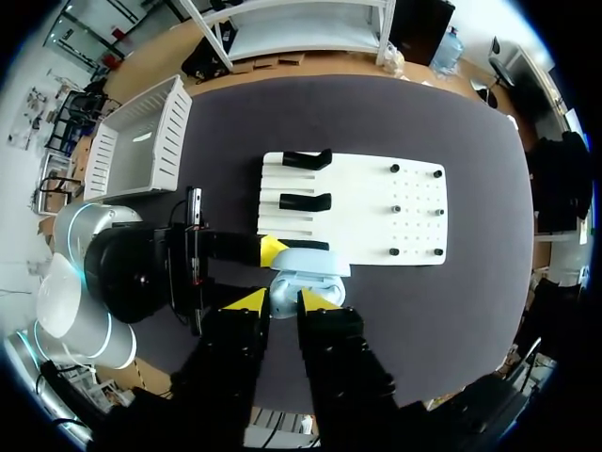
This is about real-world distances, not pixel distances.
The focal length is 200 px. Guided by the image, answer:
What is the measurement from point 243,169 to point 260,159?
0.03 m

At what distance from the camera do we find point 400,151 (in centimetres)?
26.7

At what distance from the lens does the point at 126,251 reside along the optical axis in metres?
0.10

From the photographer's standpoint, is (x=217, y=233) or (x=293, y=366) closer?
(x=217, y=233)

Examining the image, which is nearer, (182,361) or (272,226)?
(272,226)

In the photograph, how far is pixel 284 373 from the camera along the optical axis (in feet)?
0.89

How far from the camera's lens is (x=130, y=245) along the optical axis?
10.4 cm

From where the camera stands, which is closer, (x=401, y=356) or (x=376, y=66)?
(x=401, y=356)

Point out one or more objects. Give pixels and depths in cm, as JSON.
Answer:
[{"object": "case", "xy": [310, 266], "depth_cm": 10.9}]

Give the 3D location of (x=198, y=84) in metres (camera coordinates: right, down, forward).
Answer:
(-0.741, -1.110, 1.230)

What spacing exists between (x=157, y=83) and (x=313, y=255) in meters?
2.37

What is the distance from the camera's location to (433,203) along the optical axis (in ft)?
0.81

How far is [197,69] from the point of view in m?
1.08

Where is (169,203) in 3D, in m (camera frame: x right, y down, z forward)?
(-0.226, -0.030, 0.328)

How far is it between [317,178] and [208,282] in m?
0.20

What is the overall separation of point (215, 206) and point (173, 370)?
1.351ft

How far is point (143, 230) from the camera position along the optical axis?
0.384 feet

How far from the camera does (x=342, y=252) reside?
0.27 metres
